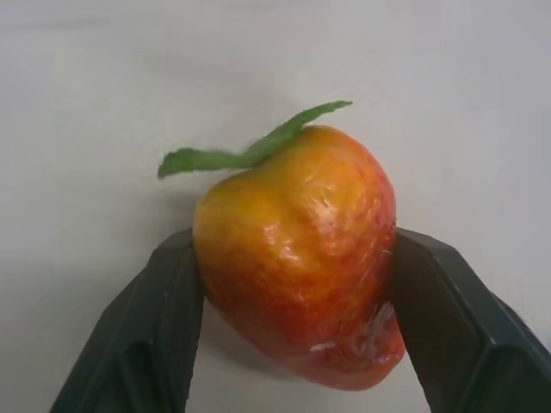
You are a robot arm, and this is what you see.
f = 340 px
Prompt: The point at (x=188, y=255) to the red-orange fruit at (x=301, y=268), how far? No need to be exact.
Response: about 26 millimetres

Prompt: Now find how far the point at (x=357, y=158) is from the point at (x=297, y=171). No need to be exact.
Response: about 17 millimetres

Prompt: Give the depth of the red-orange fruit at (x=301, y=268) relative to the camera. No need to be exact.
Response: about 71 millimetres

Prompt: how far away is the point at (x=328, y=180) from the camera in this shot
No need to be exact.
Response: about 75 millimetres

